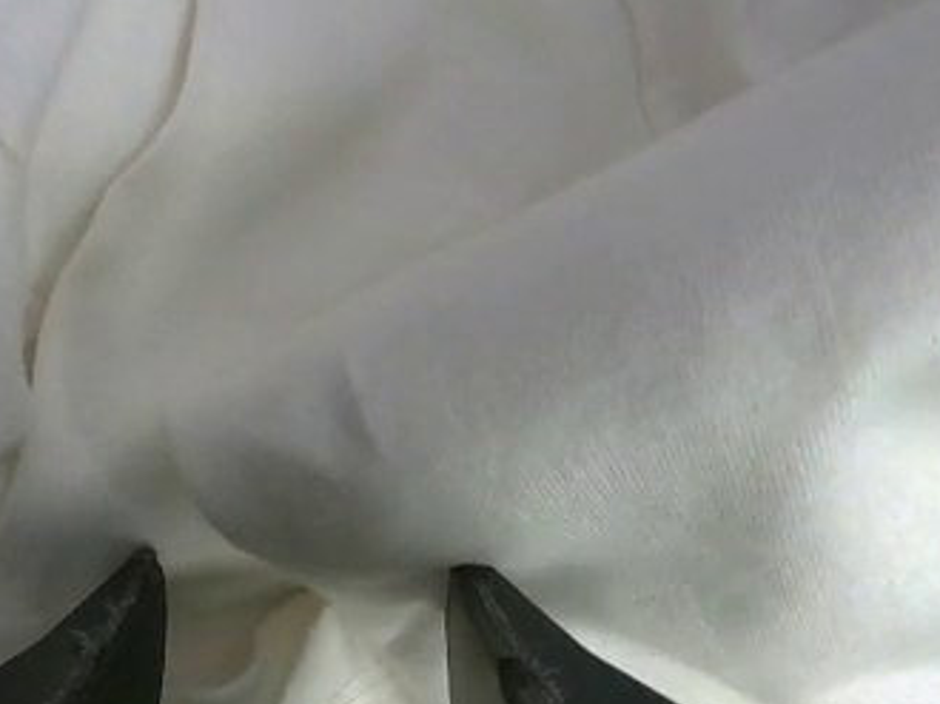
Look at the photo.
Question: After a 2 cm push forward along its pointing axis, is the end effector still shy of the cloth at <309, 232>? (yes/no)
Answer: yes

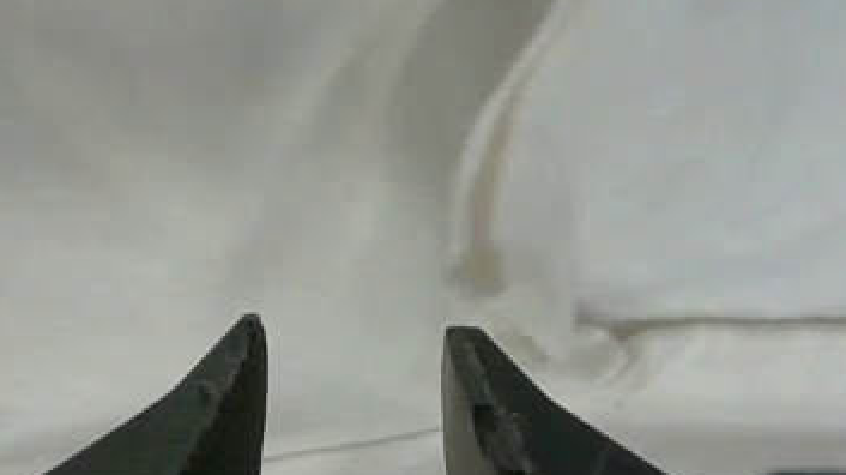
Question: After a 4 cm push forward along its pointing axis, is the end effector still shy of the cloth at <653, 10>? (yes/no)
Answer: yes

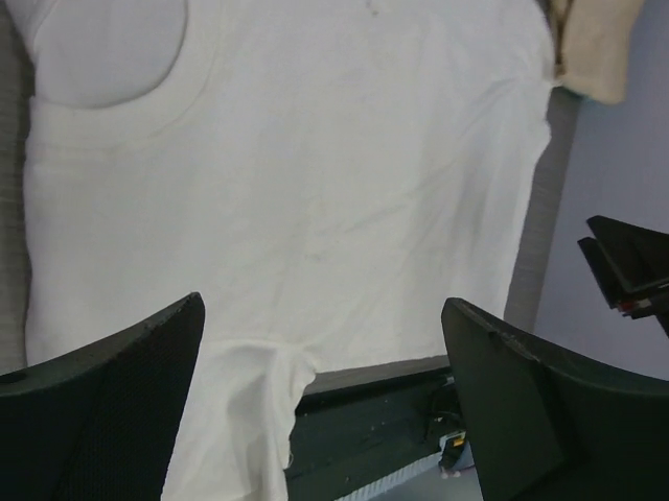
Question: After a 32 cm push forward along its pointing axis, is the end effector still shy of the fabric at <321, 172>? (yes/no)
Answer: no

